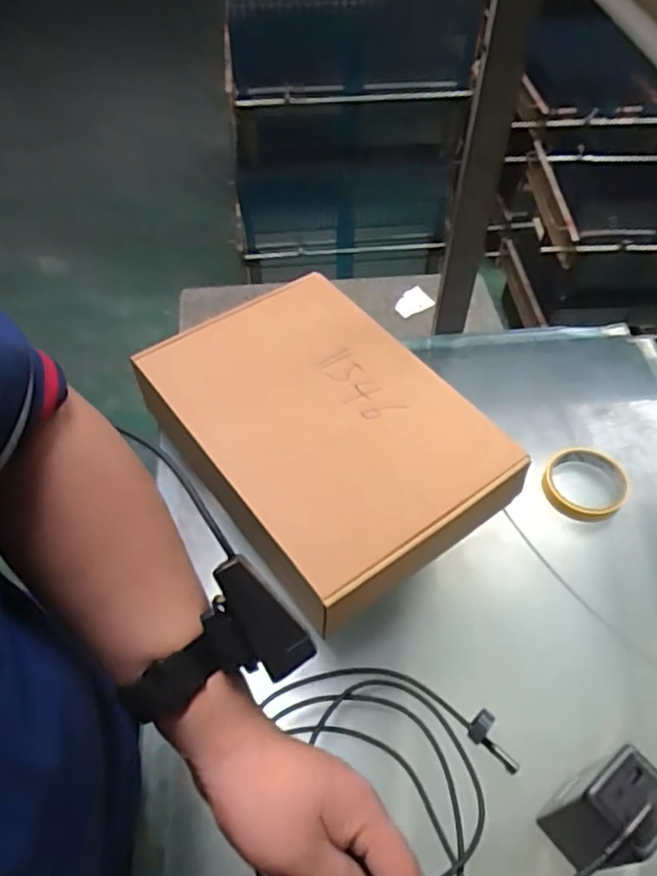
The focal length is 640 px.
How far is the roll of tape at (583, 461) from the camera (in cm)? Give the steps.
Opposite edges: (541, 485), (627, 485)
Real size ≈ 9.4 cm
Size in pixels = 627 − 541 = 86 px
Depth = focal length × real size / size in pixels = 640 × 9.4 / 86 = 70.0 cm
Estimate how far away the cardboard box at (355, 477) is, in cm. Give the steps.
Opposite edges: (237, 307), (431, 561)
Real size ≈ 33.9 cm
Size in pixels = √((431 − 237)² + (561 − 307)²) = 320 px
Depth = focal length × real size / size in pixels = 640 × 33.9 / 320 = 67.8 cm
